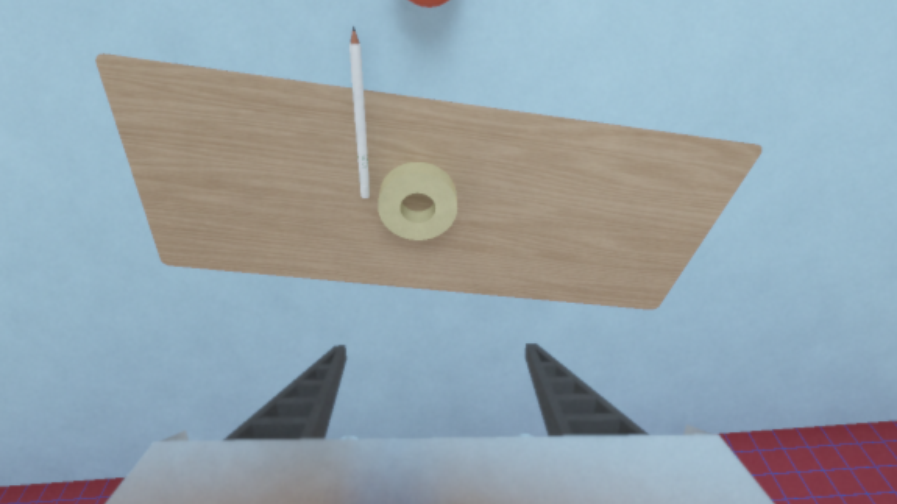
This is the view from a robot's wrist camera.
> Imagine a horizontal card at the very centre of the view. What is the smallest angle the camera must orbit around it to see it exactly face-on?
39 degrees
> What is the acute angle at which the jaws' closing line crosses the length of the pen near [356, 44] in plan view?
87 degrees
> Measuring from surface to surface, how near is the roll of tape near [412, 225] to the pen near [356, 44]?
0.3in
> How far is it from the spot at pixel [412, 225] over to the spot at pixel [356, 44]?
6.1in
